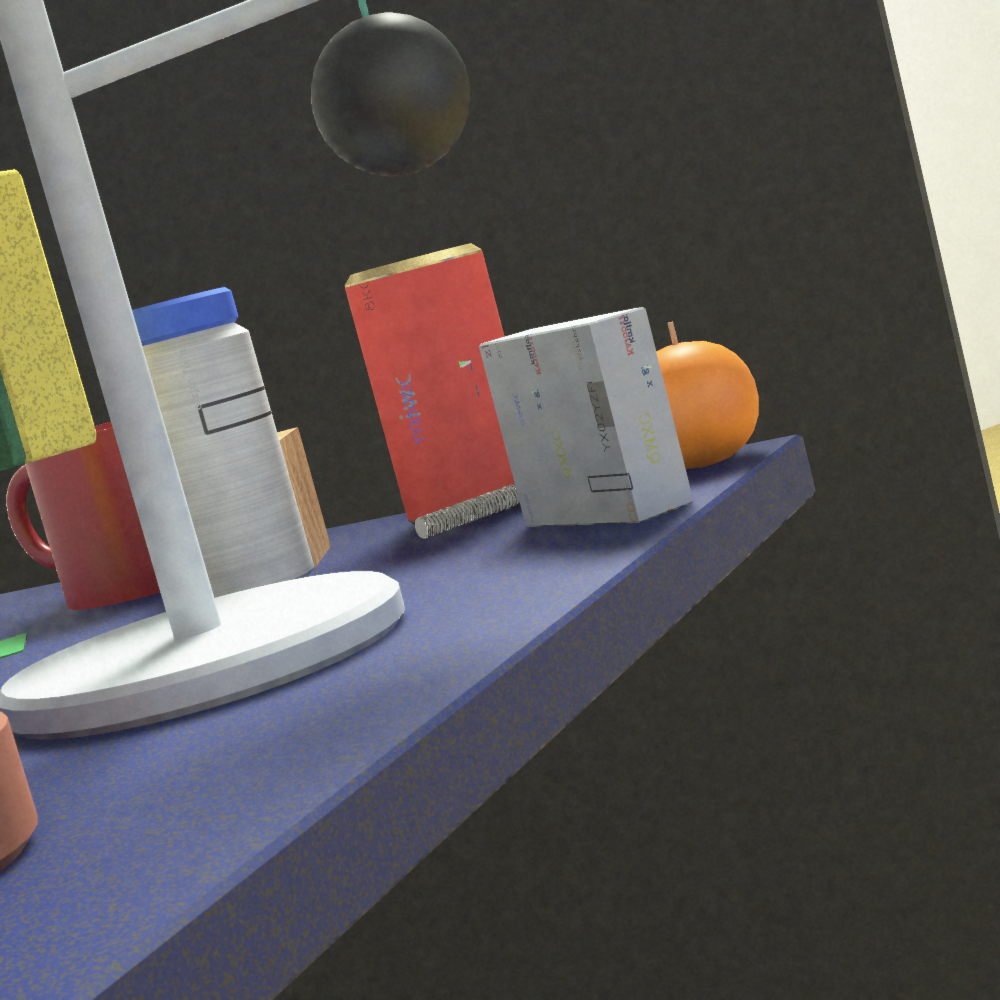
How far away from the viewer does the bolt near x=467, y=511 sit? Round it.
=> 80 cm
How much farther off is the jar near x=224, y=442 than the point at x=21, y=871? Round it.
=> 30 cm
Tell me the distance from the camera to the ball near x=390, y=94. Round it.
=> 62 cm
Estimate, in the real 3D scene, the distance from the jar near x=224, y=442 to the ball near x=390, y=94. Round it.
=> 18 cm
If you measured from the camera, would the point at x=609, y=316 or the point at x=65, y=678 be closer?
=> the point at x=65, y=678
How far is the bolt near x=467, y=511 located from the can near x=433, y=374? Round it.
=> 7 cm
Has the can near x=433, y=374 got more than 60 cm of space between it and the camera?
=> yes
Looking from the camera, how much further away is the point at x=661, y=3 than the point at x=333, y=534? Round it.
=> 26 cm
